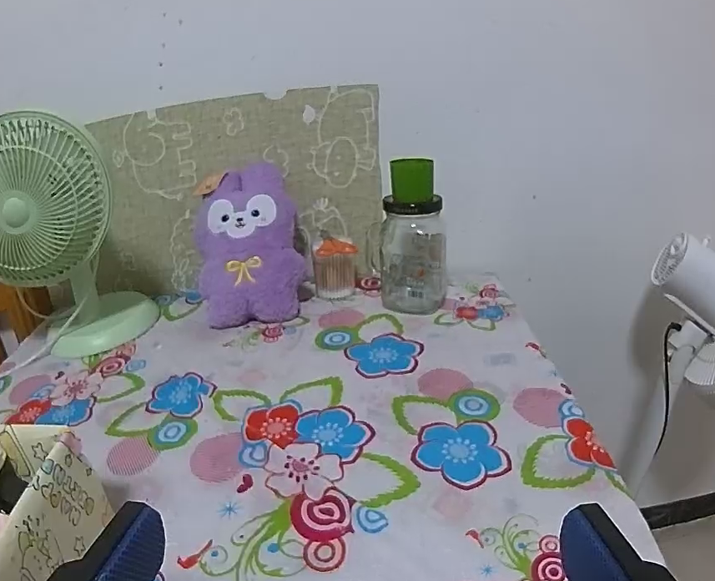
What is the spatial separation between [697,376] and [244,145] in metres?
0.747

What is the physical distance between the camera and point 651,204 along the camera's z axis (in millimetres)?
737

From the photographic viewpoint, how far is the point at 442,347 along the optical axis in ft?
1.834

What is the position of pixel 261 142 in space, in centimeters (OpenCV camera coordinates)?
(-13.4, -21.2, 69.9)

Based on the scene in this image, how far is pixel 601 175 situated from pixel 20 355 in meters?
0.897

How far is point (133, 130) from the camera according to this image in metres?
0.680

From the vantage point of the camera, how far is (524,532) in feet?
1.024

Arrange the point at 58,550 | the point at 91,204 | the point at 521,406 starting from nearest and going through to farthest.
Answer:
1. the point at 58,550
2. the point at 521,406
3. the point at 91,204

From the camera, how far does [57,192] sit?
19.43 inches

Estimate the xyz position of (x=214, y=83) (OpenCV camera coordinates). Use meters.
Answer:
(-0.197, -0.296, 0.663)

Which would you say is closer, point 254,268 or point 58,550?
point 58,550

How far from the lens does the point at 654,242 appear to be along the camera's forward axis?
76.0cm

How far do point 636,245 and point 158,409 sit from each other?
0.746 metres

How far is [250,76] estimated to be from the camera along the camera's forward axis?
26.10 inches

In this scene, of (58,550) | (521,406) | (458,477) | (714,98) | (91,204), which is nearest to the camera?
(58,550)

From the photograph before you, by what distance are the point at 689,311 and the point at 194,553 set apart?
2.311 ft

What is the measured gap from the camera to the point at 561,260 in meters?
0.772

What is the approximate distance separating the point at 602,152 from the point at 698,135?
195 mm

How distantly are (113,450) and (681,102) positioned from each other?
90.9 centimetres

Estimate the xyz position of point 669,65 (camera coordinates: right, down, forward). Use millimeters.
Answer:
(484, -376, 651)

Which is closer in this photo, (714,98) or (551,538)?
(551,538)

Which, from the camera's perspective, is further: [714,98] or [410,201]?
[714,98]

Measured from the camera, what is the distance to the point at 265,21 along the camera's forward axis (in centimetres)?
63.3
